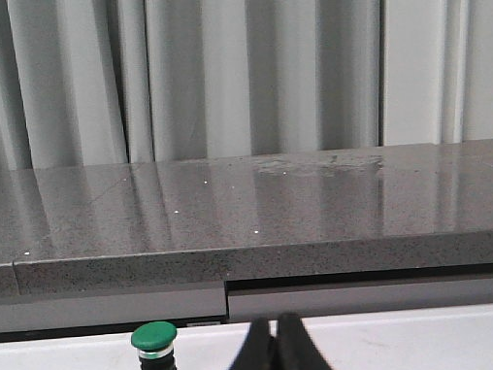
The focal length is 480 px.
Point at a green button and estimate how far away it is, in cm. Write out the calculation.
Location: (153, 335)
Edges: (131, 336), (175, 336)
Size in pixels = 175 - 131 = 44 px
Physical size ~ 3.7 cm
Depth = focal length * physical size / size in pixels = 480 * 3.7 / 44 = 40.4 cm
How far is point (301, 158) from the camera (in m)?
1.03
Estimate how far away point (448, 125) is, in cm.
110.5
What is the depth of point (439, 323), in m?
0.54
